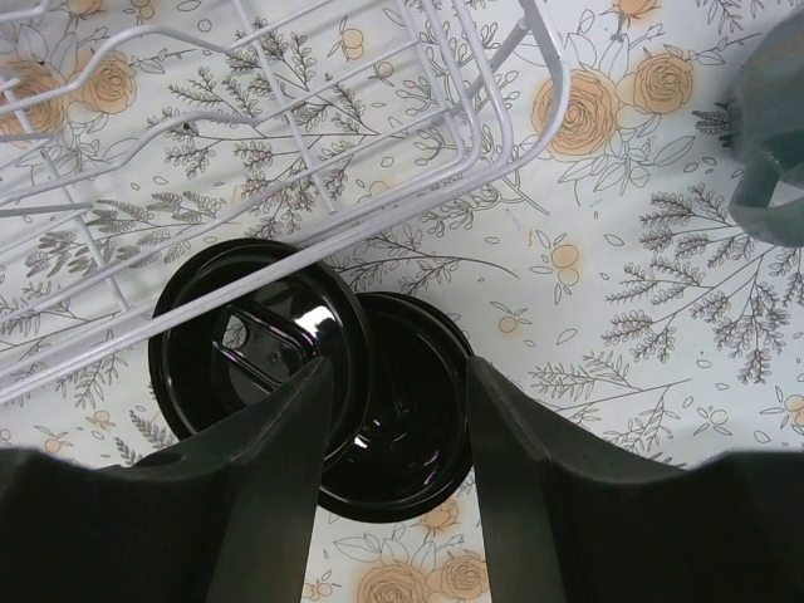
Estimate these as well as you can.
The lid seen at [408, 459] lies, in relation to the dish rack seen at [43, 207], on the right side of it in the image.
For the dish rack seen at [43, 207] versus the lid seen at [408, 459] in the camera frame, the vertical direction is up.
